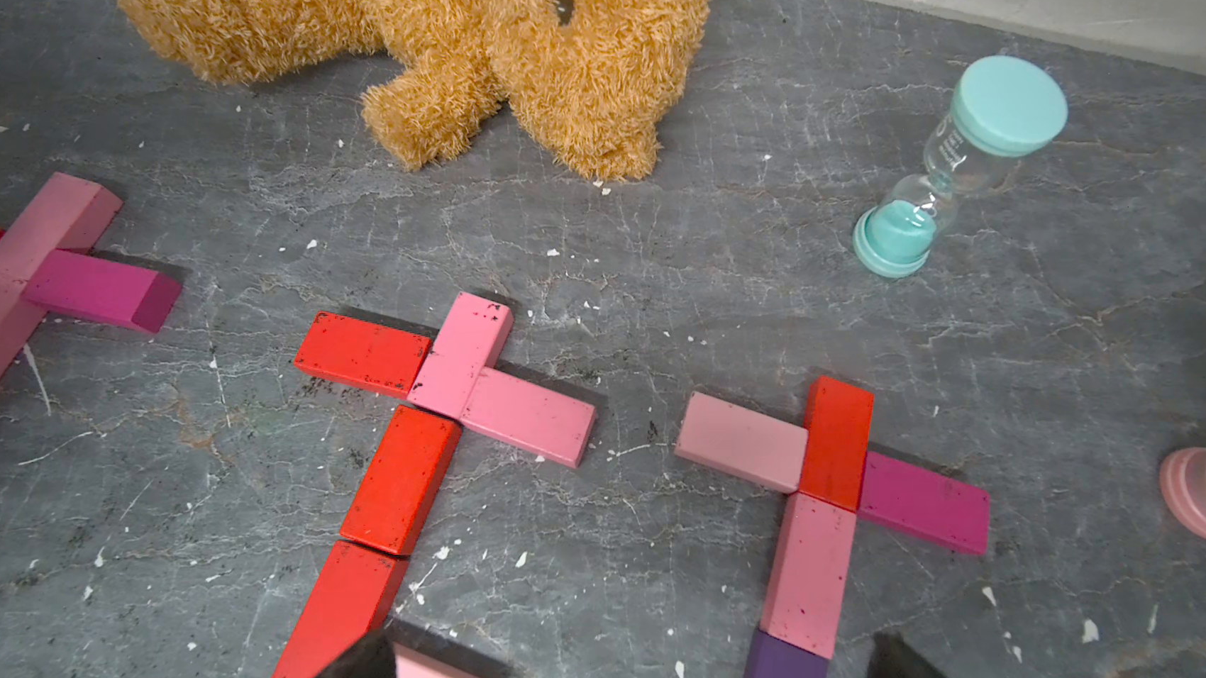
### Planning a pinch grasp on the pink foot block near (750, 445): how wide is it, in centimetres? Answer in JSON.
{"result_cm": 3.1}

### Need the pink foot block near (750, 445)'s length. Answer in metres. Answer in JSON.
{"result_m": 0.061}

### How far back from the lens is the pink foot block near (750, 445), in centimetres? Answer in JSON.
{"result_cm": 23.2}

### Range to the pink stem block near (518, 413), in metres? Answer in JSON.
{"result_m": 0.232}

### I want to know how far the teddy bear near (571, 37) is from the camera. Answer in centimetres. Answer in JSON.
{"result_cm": 23.3}

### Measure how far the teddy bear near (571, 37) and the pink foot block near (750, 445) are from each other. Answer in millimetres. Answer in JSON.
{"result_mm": 205}

